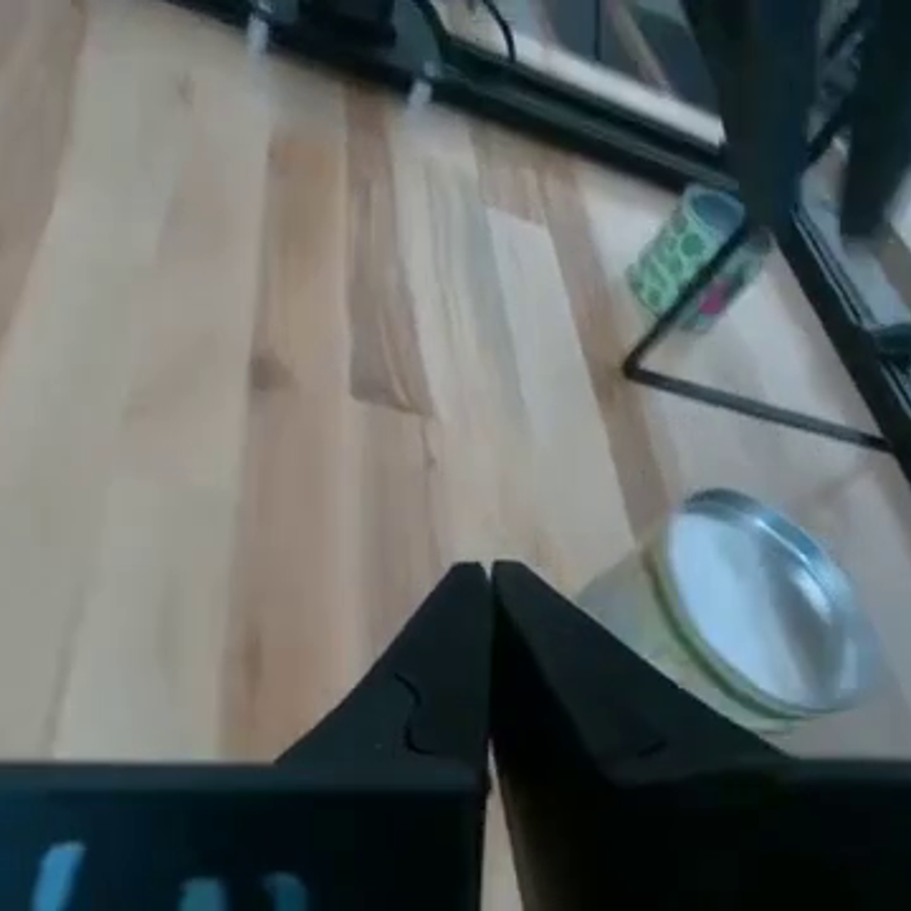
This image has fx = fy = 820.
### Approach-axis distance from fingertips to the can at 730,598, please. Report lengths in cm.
9.1 cm

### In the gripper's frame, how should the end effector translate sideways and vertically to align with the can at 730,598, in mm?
Right by 74 mm, down by 53 mm

